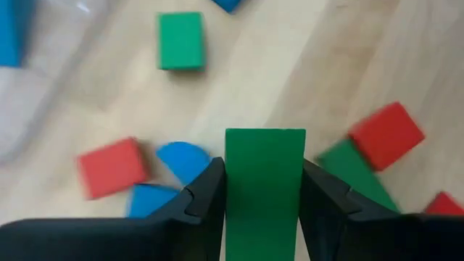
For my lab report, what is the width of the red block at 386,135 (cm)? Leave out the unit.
3.8

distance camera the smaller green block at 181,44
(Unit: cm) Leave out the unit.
15.4

